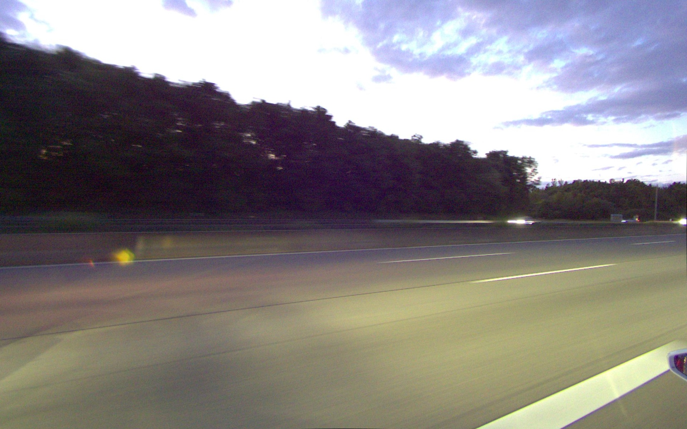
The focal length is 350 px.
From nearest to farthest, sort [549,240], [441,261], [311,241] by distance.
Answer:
[441,261] < [311,241] < [549,240]

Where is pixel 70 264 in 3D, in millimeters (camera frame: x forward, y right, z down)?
(10030, -7843, 1281)

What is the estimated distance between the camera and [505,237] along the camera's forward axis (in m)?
21.1

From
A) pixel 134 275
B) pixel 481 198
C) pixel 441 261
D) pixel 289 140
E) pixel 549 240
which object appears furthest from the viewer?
pixel 481 198

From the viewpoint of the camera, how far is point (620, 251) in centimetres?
1542

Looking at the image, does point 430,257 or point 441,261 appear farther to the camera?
point 430,257

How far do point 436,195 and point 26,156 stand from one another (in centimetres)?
4649

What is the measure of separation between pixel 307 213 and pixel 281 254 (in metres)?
28.8

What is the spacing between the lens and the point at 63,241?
10.4 m

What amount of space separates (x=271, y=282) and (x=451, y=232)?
43.2ft

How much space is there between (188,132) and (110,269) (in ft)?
92.6

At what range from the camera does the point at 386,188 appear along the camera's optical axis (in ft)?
163

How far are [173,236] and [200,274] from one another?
4.09m

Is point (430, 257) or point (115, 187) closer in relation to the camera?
point (430, 257)

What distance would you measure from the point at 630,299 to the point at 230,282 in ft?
25.9

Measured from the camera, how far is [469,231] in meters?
19.5

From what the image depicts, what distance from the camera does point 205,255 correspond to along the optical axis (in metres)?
12.2

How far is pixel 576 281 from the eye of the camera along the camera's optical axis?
8.35 meters

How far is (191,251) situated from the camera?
12.1 meters

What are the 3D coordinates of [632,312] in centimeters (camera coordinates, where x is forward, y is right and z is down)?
(570, 464, 149)

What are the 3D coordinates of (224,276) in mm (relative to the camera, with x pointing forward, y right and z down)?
(8336, -2866, 1347)

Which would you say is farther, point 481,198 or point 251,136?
point 481,198

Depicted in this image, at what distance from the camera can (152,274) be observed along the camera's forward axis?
27.5ft
